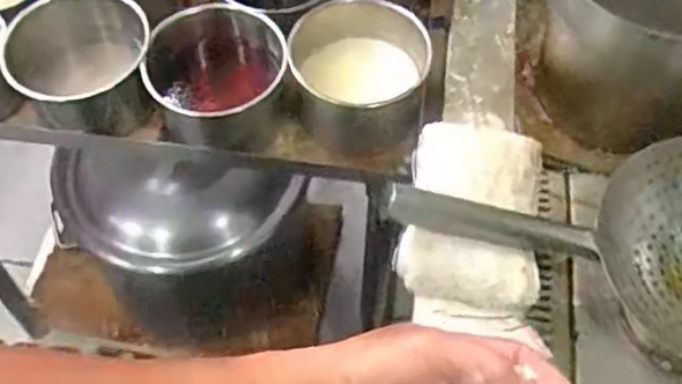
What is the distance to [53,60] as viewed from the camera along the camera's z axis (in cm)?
87.9

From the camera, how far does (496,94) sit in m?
0.858

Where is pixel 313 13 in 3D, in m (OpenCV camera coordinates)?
(-0.029, -0.193, 0.813)

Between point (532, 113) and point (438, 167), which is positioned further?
point (532, 113)

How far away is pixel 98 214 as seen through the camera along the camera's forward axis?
108.7 centimetres

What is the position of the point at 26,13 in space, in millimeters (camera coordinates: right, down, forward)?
(-346, -197, 831)

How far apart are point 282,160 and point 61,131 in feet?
0.765

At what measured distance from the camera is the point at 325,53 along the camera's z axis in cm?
85.7

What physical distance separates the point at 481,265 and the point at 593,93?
254 millimetres

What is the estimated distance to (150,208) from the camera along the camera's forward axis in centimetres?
107.7

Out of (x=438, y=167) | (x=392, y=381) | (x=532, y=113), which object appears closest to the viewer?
(x=392, y=381)

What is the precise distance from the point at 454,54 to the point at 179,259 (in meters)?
0.461

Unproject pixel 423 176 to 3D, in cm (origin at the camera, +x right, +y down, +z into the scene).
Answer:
(7.9, -1.6, 73.2)

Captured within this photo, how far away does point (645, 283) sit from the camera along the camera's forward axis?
71.8 centimetres

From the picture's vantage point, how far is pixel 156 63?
0.833 m

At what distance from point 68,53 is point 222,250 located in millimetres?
329

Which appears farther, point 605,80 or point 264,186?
point 264,186

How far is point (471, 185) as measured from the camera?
2.352 ft

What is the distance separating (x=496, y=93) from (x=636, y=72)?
16.5 centimetres

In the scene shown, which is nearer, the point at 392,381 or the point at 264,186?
the point at 392,381

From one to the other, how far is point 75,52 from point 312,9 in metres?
0.283

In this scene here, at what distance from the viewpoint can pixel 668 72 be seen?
0.713m

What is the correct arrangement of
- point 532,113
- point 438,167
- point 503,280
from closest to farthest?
point 503,280, point 438,167, point 532,113
